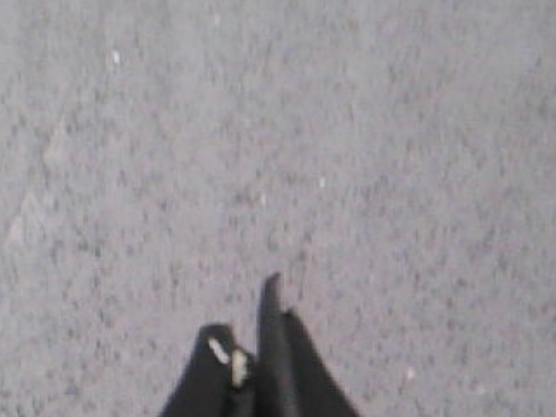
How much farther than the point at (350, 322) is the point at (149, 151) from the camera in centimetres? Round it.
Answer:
5 cm
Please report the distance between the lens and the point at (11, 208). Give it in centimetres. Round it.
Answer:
32 cm
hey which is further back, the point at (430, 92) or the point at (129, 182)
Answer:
the point at (430, 92)
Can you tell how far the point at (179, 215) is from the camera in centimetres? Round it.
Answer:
32 cm
